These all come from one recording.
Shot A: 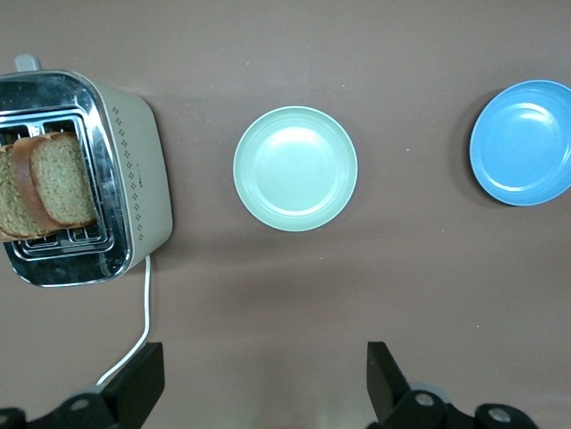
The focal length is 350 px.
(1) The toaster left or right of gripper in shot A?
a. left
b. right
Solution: a
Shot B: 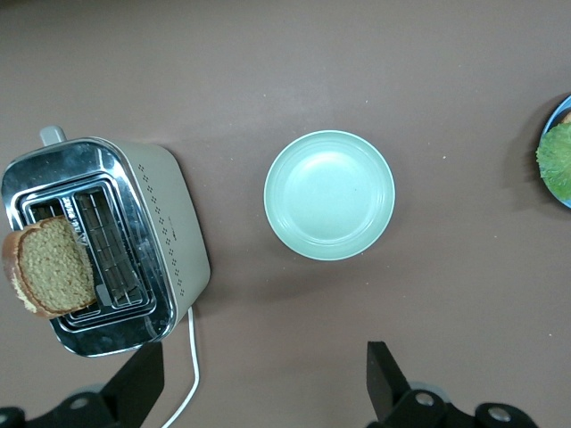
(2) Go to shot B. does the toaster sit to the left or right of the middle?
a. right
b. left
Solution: b
